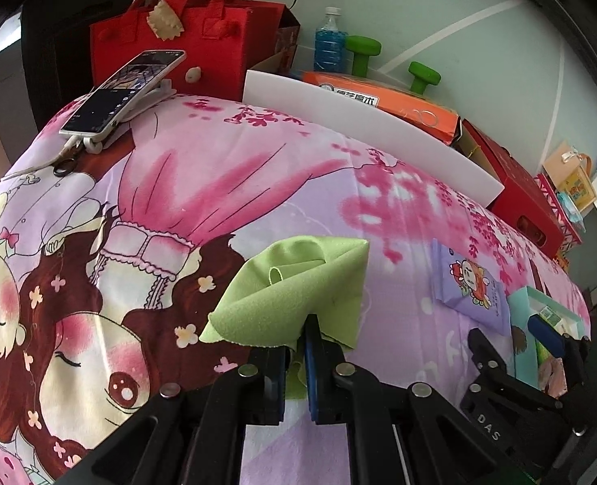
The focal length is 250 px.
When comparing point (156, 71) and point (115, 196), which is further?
point (156, 71)

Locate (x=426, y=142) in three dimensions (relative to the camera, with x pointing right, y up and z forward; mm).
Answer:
(166, 132, 277)

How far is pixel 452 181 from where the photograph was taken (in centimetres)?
30.3

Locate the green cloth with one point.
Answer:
(293, 295)

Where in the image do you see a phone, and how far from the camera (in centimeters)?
[123,93], 17.3 centimeters

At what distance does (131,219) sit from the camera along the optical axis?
138mm

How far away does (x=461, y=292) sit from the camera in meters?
0.16

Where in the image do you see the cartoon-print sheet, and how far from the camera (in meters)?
(194, 190), 0.165 meters

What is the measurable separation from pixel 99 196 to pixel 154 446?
17.2 cm

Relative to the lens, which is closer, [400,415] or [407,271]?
[400,415]

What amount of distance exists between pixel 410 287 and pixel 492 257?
157 millimetres

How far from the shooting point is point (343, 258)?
0.10 meters

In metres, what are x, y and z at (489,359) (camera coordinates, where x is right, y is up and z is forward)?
(0.136, -0.079, 0.123)

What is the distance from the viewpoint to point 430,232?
0.695 feet

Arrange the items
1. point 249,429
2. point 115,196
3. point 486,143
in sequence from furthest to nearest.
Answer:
point 486,143 > point 115,196 > point 249,429

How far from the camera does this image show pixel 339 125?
0.29 m

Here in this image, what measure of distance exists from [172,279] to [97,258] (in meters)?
0.05

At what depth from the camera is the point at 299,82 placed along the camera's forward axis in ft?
0.85

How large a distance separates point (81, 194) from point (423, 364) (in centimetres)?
27.3

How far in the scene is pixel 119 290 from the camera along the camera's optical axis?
112mm
